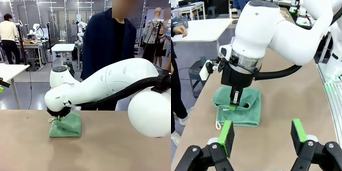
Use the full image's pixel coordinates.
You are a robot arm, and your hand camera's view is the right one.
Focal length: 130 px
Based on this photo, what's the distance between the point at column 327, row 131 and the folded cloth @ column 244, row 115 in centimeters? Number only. 33.9
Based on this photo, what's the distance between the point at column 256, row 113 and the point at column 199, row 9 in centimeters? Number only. 416.5
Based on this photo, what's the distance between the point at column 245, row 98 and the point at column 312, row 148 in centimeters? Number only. 47.7
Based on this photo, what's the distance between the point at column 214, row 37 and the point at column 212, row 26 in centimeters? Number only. 27.2
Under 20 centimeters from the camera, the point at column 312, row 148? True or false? True.
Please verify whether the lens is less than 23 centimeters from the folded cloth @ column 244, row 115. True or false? False.
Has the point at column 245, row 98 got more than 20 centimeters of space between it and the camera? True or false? True.
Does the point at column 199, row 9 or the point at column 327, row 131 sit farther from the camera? point at column 199, row 9
